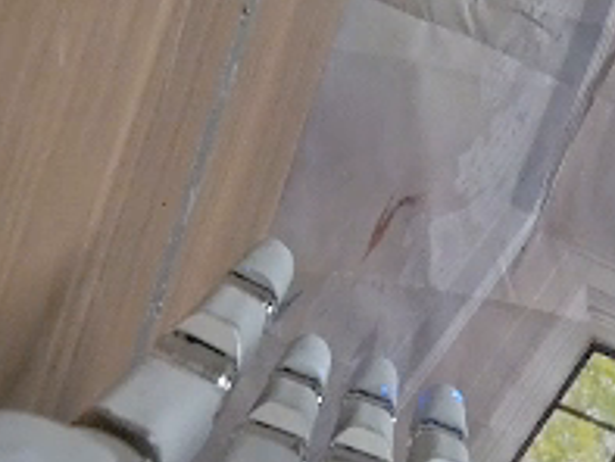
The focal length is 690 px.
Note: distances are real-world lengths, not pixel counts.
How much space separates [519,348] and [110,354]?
0.36m

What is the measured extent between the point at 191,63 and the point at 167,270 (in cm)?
8.3

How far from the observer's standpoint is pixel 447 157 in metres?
0.54

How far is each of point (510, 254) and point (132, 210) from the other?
0.36 metres

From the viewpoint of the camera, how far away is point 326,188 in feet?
1.78

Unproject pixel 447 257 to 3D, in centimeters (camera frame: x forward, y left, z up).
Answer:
(52.9, -11.0, -2.0)

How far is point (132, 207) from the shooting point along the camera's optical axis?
9.16 inches

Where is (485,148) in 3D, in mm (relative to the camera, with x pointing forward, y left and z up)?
(537, -139, 57)

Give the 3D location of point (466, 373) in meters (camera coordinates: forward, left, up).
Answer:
(0.522, -0.125, -0.103)

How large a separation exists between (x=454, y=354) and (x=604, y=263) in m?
0.14

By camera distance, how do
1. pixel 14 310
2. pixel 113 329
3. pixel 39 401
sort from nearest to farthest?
pixel 14 310
pixel 39 401
pixel 113 329

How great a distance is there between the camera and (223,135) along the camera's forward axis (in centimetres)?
31.8

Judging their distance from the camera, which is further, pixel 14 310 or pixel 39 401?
pixel 39 401

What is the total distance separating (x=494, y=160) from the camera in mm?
536

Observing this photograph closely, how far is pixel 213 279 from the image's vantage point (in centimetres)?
39.2

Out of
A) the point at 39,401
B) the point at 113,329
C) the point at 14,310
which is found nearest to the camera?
the point at 14,310

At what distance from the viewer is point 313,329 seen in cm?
53.1

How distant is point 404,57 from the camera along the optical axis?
0.55 m

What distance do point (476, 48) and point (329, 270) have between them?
0.632 ft

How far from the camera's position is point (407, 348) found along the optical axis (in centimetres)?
52.5

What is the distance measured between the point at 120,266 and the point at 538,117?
0.39 m

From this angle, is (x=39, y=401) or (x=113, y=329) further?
(x=113, y=329)
